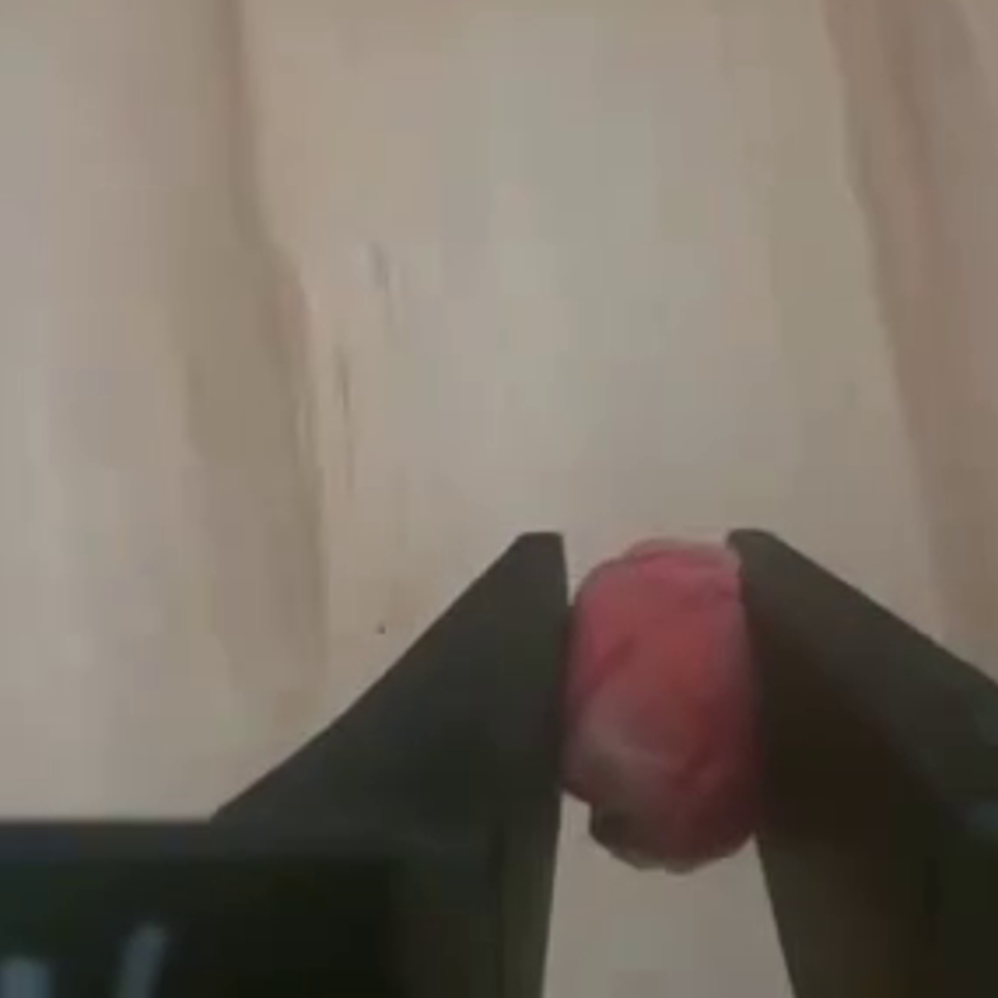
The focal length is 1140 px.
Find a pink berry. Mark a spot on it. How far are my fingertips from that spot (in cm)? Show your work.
Where the fingertips would meet: pixel (658, 569), depth ≈ 10.9 cm
Pink berry: pixel (656, 698), depth ≈ 9.0 cm
Forward = object depth - fingertip depth = 9.0 - 10.9 = -1.9 cm
Right of the fingertips ≈ -0.2 cm
Down from the fingertips ≈ 0.7 cm
Straight-line distance = √(forward² + right² + down²) = √((-1.9)² + (-0.2)² + 0.7²) = 2.0 cm
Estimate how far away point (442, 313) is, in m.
0.216
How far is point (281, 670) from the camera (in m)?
0.209
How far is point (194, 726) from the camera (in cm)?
20.9
